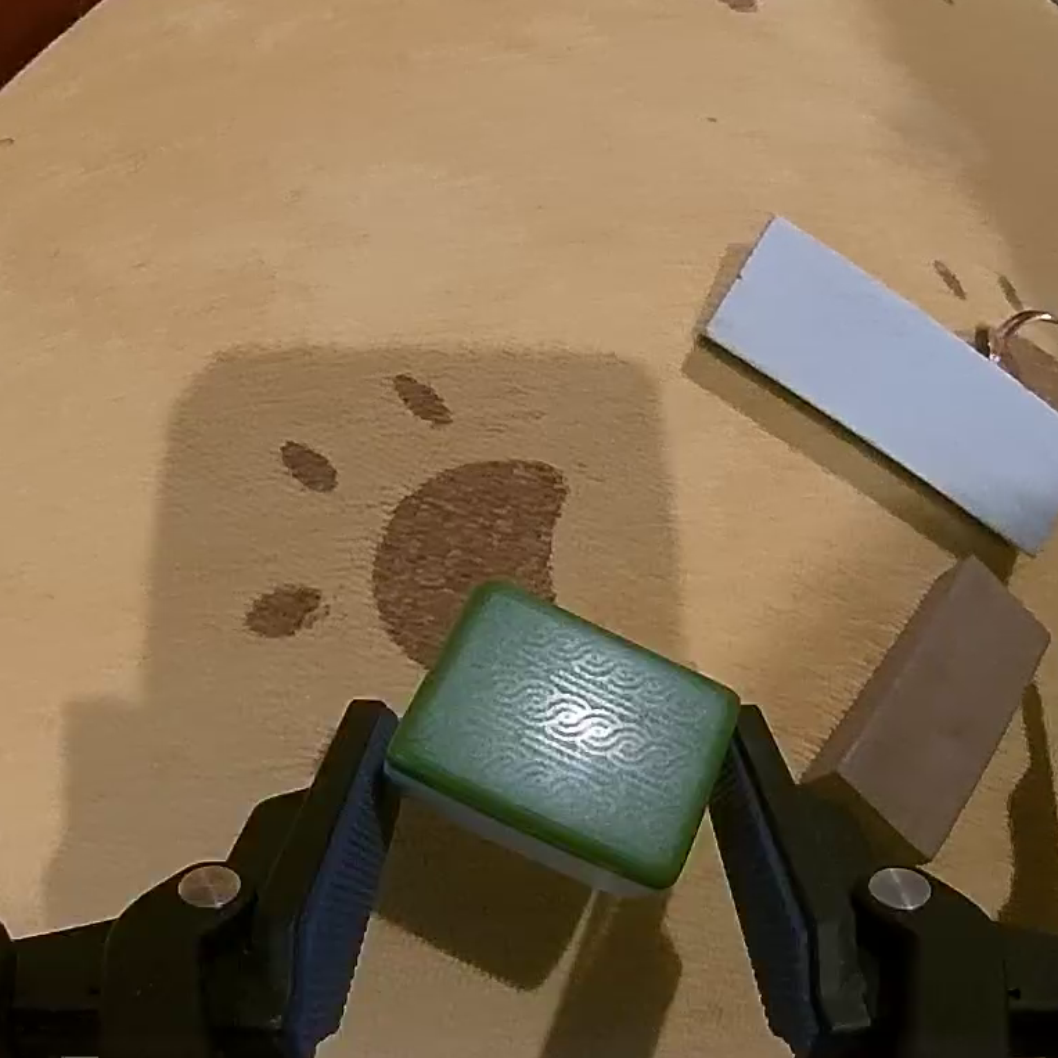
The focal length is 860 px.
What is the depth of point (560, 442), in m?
0.161
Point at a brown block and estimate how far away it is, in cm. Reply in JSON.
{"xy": [911, 748], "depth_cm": 13.7}
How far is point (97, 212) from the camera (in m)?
0.157
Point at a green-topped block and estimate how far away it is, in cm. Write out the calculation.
Location: (550, 736)
Endpoints: (426, 675), (704, 808)
Size in the image = √((704 - 426)² + (808 - 675)²) = 308 px
Physical size ≈ 3.8 cm
Distance from the camera = focal length × physical size / size in the image = 860 × 3.8 / 308 = 10.6 cm
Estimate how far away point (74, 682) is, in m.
0.122
